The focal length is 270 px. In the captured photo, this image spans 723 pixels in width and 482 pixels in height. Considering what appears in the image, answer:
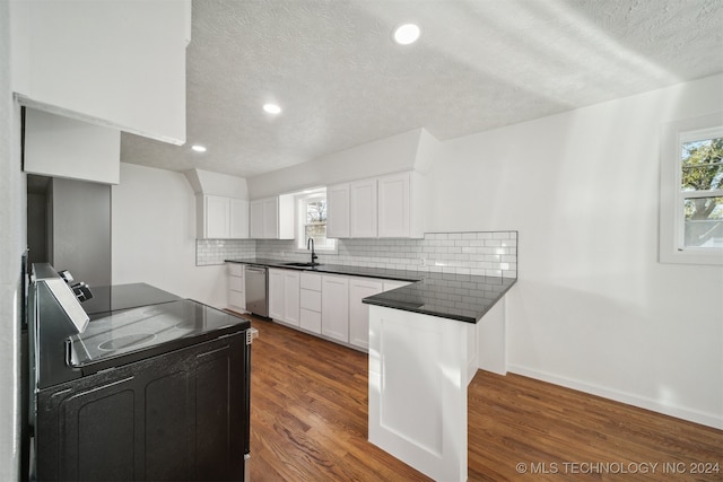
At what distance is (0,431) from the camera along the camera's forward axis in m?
0.47

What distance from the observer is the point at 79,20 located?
30.7 inches

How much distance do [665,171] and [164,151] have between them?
512 cm

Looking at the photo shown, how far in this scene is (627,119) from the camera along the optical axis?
2.14m

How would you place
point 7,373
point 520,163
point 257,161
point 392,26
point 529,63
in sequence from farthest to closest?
point 257,161 → point 520,163 → point 529,63 → point 392,26 → point 7,373

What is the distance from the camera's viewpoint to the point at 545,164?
2480mm

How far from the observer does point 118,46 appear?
0.86 m

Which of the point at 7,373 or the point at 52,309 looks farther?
the point at 52,309

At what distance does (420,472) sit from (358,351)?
5.41 feet

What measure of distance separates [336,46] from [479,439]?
2.60 m

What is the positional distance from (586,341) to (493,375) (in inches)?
33.2

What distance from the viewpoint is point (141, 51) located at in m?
0.91

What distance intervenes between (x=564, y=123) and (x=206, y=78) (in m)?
2.94

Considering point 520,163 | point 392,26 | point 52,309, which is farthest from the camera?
point 520,163

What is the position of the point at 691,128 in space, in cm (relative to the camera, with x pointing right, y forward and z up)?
(239, 193, 82)

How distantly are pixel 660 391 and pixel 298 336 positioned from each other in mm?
3482

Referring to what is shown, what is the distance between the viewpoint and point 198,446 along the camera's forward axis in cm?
106

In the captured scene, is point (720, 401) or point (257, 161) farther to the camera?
point (257, 161)

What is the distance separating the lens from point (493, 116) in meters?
2.49

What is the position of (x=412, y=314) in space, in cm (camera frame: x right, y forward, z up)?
(29, 153, -42)

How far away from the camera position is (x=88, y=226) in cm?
247

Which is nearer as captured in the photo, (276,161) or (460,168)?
(460,168)

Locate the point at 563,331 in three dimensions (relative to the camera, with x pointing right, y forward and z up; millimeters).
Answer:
(1809, 2396, -811)
